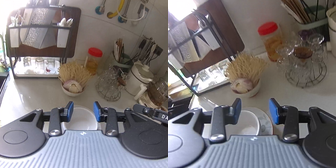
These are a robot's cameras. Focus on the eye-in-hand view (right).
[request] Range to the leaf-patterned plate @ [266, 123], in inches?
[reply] Approximately 14.0 in.
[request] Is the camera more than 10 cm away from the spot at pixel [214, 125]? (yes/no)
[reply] No.
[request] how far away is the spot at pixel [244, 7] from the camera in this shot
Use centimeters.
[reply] Approximately 49.4 cm.
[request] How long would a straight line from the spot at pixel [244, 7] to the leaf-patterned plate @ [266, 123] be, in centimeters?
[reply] Approximately 49.1 cm.
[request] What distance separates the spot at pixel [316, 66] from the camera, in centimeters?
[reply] Approximately 45.2 cm.
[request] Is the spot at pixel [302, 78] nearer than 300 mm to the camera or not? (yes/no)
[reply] No.
